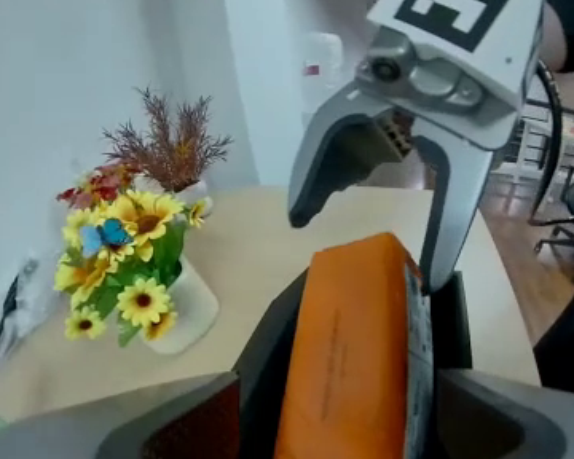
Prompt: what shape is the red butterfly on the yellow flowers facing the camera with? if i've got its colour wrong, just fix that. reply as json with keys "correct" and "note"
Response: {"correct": false, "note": "the butterfly on the yellow flowers is blue, not red"}

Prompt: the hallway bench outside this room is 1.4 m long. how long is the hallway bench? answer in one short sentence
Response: the hallway bench is 1.4 m long.

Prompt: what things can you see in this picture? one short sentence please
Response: there's a robot gripper, an orange block-like object in a dark holder, potted artificial-looking flowers, and a pale table.

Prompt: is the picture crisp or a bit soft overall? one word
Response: soft

Prompt: Roughly how much farther back than the point seen at (450, 316) is the spot at (260, 53) (inches)? Tell me briefly.
Response: It's 32.6 inches farther away.

Prompt: which one is more distant the spot at (172, 212) or the spot at (283, 246)
Tell me briefly.
Response: It's the spot at (283, 246).

